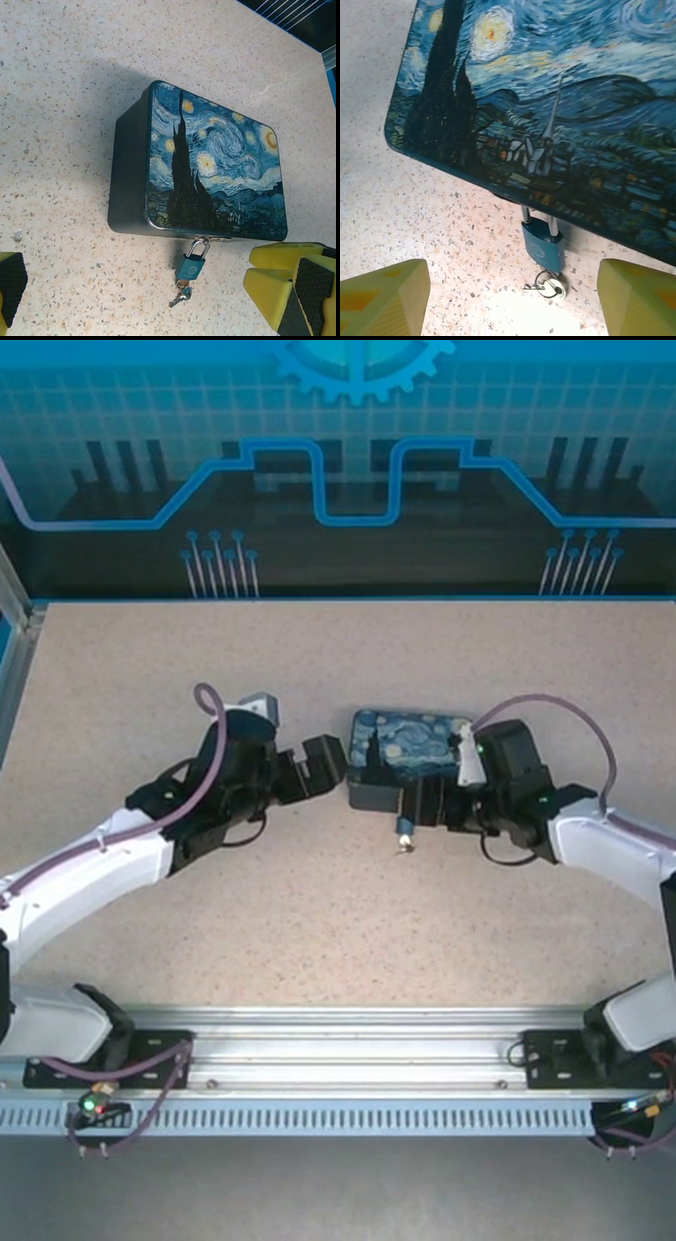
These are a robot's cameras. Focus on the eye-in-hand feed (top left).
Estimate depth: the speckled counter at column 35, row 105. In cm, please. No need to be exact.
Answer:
24 cm.
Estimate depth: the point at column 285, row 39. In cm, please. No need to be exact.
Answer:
60 cm.
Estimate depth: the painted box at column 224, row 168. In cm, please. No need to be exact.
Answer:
26 cm.
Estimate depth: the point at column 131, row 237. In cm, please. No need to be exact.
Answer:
26 cm.
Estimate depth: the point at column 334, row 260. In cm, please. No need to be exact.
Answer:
9 cm.
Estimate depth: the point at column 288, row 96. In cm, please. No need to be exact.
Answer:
53 cm.
